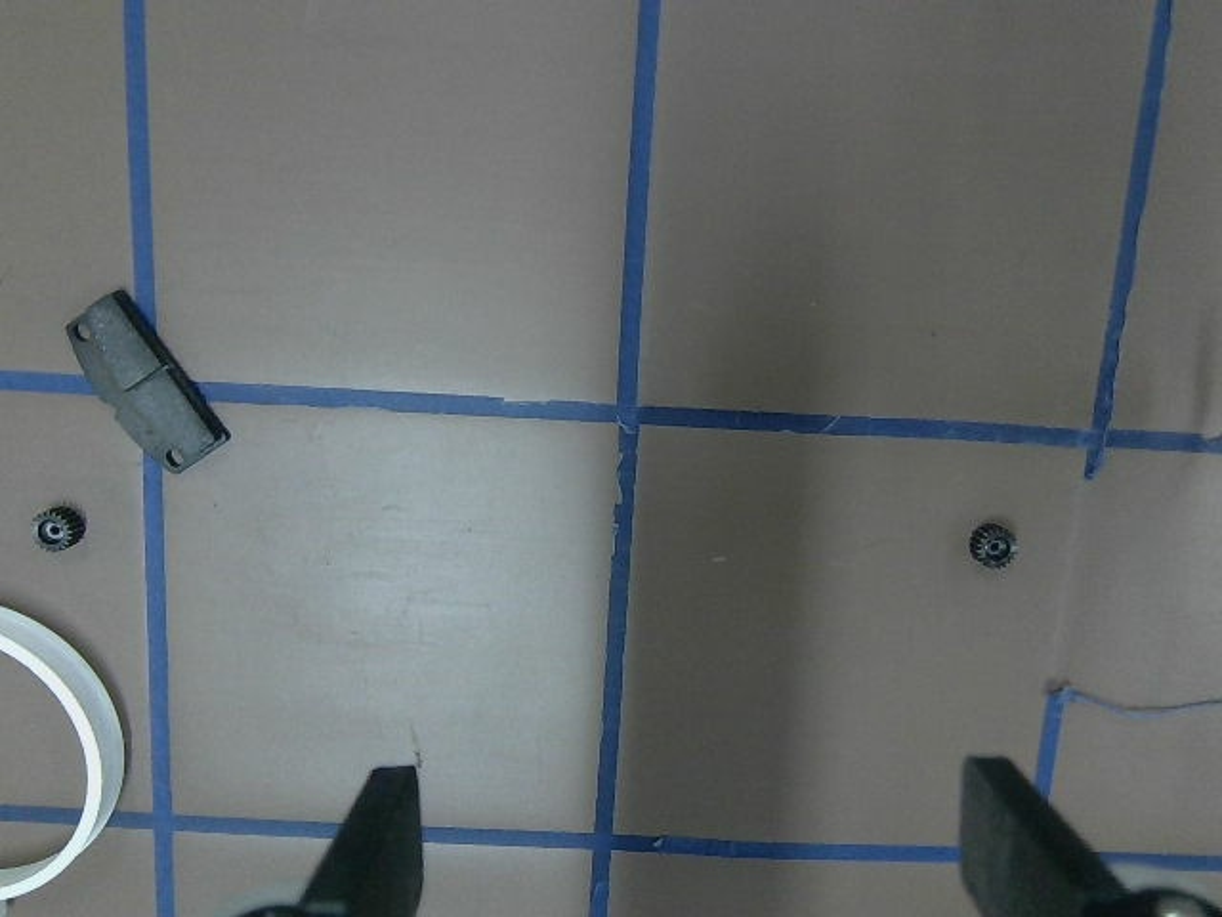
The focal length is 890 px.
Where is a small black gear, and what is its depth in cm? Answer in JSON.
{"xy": [58, 526], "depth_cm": 40.0}
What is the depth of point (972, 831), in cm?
14.2
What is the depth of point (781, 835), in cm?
43.4
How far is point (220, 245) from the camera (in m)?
0.384
